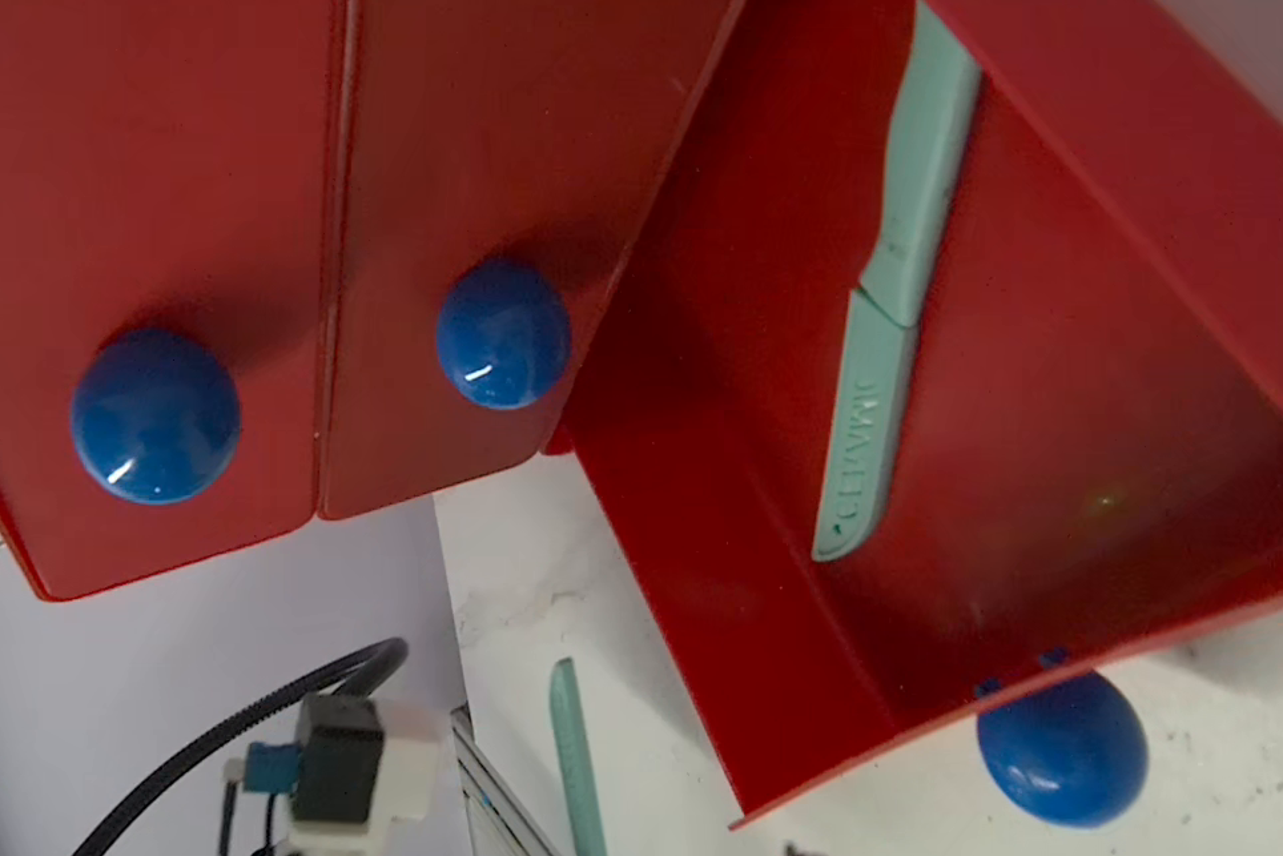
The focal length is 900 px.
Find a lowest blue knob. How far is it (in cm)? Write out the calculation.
Location: (159, 412)
Edges: (75, 391), (235, 444)
Size in the image = √((235 - 75)² + (444 - 391)²) = 169 px
True size ≈ 3.0 cm
Distance from the camera = focal length · true size / size in the image = 900 · 3.0 / 169 = 16.0 cm
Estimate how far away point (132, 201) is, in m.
0.14
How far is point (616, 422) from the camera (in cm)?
30.5
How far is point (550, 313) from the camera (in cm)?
19.6
